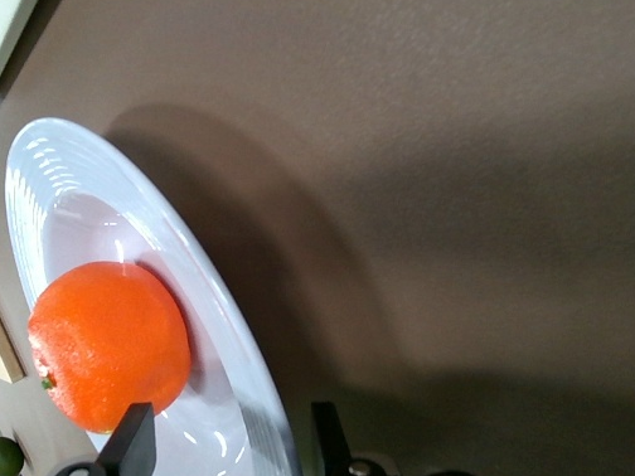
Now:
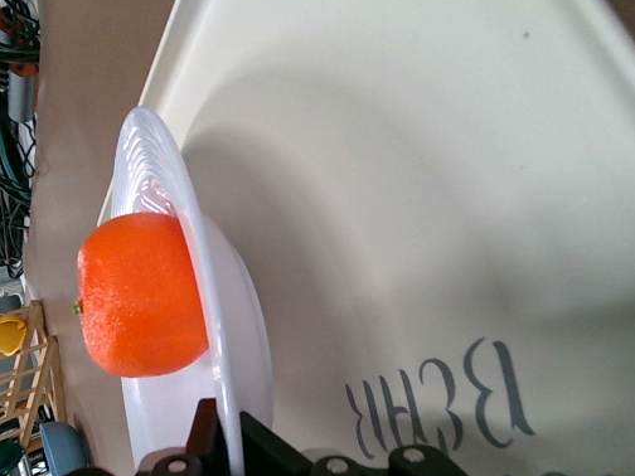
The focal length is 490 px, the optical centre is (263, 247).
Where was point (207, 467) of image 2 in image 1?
on the gripper
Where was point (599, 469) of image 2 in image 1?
out of view
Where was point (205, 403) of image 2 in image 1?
on the gripper
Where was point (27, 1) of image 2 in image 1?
out of view
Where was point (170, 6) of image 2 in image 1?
out of view
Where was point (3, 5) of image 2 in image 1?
out of view
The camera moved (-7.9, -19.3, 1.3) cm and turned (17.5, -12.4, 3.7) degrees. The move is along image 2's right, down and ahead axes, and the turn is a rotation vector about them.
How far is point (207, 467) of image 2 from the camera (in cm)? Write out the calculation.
Match in image 1: it moves with the camera, so can't triangulate
Depth by eye ≈ 12.5 cm
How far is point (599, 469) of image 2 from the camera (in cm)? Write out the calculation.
Match in image 1: out of view, so can't triangulate
Depth by eye ≈ 11.8 cm
